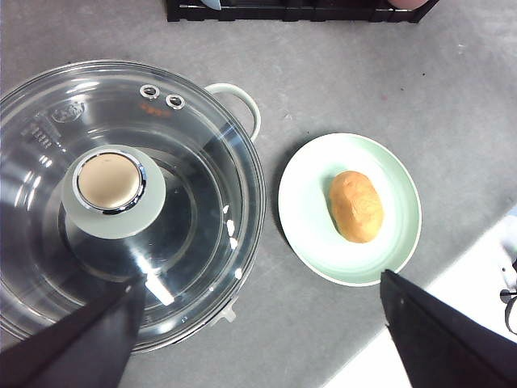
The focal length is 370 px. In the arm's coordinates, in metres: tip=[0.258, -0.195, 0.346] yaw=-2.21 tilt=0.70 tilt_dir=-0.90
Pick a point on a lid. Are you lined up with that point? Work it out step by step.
Lid: pixel (194, 202)
Spot straight below the gripper: (217, 302)
Gap right in the image ≈ -0.023 m
Gap up in the image ≈ 0.113 m
Image right, in the arm's axes = (cos(yaw), sin(yaw)) = (cos(-2.21), sin(-2.21)) = (-0.597, -0.803)
Image up, in the arm's axes = (-sin(yaw), cos(yaw)) = (0.803, -0.597)
Move = gap right × image right + gap up × image up = -0.023 × (-0.597, -0.803) + 0.113 × (0.803, -0.597) = (0.104, -0.049) m
Goal = tip + move = (0.258, -0.195) + (0.104, -0.049) = (0.362, -0.244) m
Distance to move = √(0.104² + (-0.049)²) = 0.115 m
Lined up (within 0.02 m)? 0.115 ≥ 0.02, so no
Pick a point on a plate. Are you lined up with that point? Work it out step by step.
Plate: pixel (307, 210)
Spot straight below the gripper: (217, 302)
Gap right in the image ≈ 0.128 m
Gap up in the image ≈ 0.123 m
Image right, in the arm's axes = (cos(yaw), sin(yaw)) = (cos(-2.21), sin(-2.21)) = (-0.597, -0.803)
Image up, in the arm's axes = (-sin(yaw), cos(yaw)) = (0.803, -0.597)
Move = gap right × image right + gap up × image up = 0.128 × (-0.597, -0.803) + 0.123 × (0.803, -0.597) = (0.022, -0.176) m
Goal = tip + move = (0.258, -0.195) + (0.022, -0.176) = (0.280, -0.371) m
Distance to move = √(0.022² + (-0.176)²) = 0.177 m
Lined up (within 0.02 m)? 0.177 ≥ 0.02, so no
